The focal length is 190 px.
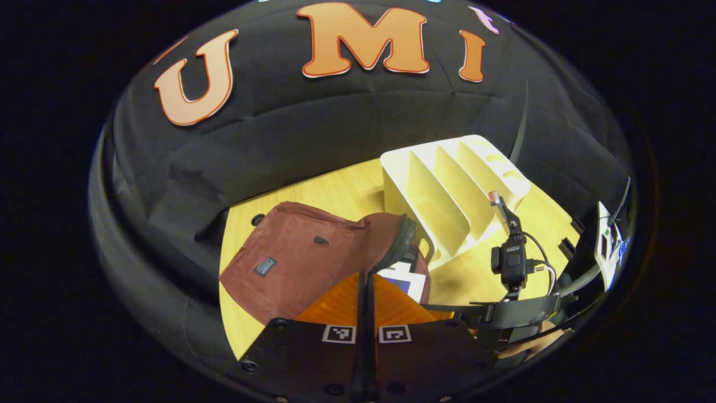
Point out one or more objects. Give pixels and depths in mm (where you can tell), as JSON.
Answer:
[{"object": "cream bookshelf", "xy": [451, 195]}, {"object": "light wooden table", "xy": [337, 192], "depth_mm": 595}, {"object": "maroon schoolbag", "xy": [305, 260], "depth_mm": 330}]

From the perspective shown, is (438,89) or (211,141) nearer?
(211,141)

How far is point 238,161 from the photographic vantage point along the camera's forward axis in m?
0.469

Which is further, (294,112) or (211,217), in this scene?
(211,217)

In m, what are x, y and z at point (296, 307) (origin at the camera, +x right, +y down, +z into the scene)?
(-0.111, 0.215, 0.263)

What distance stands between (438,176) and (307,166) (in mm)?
411

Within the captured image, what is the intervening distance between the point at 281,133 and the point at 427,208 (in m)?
0.451

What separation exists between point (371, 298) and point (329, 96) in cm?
49.3

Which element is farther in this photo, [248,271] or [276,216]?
[276,216]

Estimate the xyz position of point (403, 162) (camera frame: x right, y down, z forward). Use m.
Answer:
(0.106, -0.104, 0.410)

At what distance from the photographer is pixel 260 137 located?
0.437 metres

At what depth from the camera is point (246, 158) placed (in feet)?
1.558

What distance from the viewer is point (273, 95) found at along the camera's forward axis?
34.7cm

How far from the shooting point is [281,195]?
61.7 cm

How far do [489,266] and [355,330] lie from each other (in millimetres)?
411

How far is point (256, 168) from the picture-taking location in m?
0.516

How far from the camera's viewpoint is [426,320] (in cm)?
7.3

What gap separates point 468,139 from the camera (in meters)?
0.417
